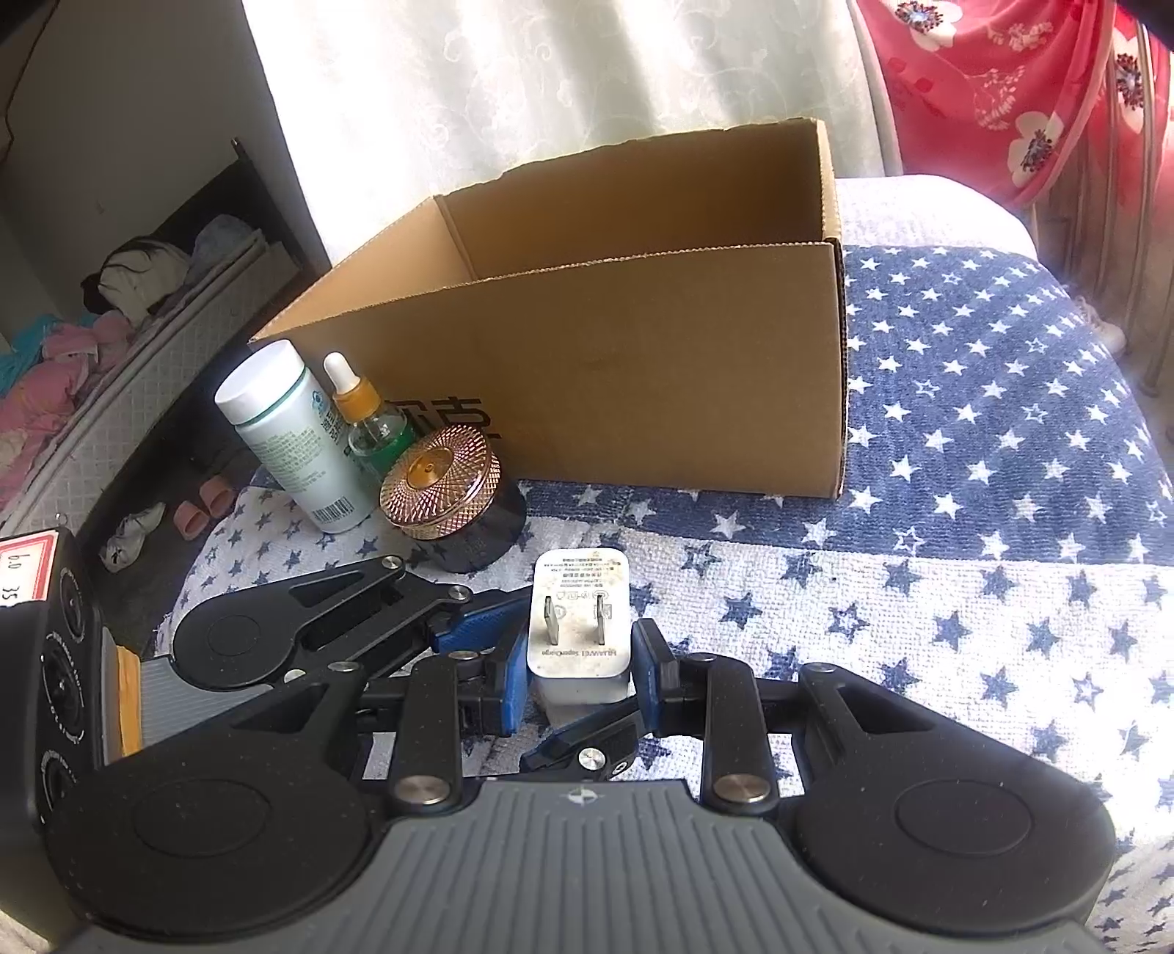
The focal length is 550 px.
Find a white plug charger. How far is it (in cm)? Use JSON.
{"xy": [582, 637], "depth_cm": 11.8}
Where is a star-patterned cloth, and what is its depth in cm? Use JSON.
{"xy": [991, 514], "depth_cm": 17.6}
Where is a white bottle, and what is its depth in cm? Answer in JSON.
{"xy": [294, 434], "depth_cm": 24.6}
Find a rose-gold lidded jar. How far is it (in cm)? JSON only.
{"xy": [448, 492], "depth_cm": 21.8}
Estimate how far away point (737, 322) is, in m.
0.162
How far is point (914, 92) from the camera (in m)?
0.827
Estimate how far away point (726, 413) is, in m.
0.194
